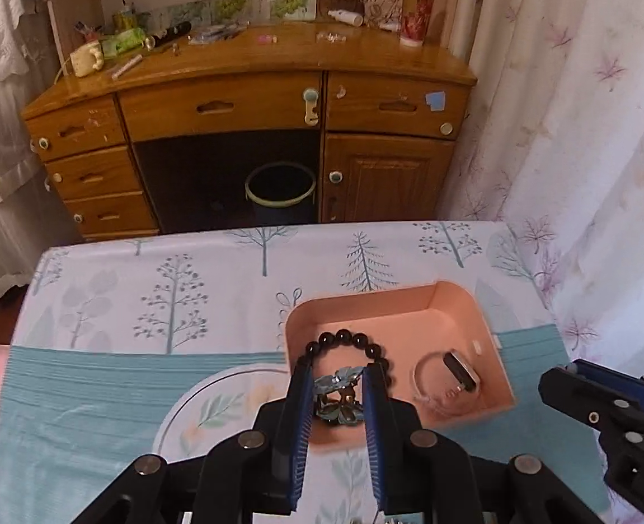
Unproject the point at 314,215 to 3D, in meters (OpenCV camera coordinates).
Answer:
(-0.024, -0.149, 1.097)

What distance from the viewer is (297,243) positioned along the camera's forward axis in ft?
1.302

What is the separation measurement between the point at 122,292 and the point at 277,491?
1.177ft

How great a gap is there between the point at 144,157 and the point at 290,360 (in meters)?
0.810

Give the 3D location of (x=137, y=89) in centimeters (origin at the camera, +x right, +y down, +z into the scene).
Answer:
(-43.0, -40.1, 64.4)

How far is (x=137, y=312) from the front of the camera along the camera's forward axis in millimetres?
333

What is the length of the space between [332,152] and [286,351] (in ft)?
2.142

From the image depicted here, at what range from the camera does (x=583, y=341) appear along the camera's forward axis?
0.457 m

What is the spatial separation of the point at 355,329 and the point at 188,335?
0.165m

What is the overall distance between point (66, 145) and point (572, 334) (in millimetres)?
1239

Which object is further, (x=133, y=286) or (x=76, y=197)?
(x=76, y=197)

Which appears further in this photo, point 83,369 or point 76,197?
point 76,197

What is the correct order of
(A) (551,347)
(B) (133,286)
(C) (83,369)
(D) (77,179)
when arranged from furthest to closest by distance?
(D) (77,179) → (B) (133,286) → (A) (551,347) → (C) (83,369)

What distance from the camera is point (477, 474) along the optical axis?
63mm

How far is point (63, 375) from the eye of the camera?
0.915 ft

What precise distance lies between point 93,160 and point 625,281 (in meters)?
1.175

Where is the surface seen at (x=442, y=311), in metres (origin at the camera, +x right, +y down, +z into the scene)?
(0.124, 0.050, 0.339)

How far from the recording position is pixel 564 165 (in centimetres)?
44.4

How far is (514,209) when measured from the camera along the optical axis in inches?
22.73

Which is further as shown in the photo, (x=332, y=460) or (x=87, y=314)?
(x=87, y=314)

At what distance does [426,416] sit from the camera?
0.268 m

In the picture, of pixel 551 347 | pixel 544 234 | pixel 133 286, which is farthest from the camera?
pixel 544 234

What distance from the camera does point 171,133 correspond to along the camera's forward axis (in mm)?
746
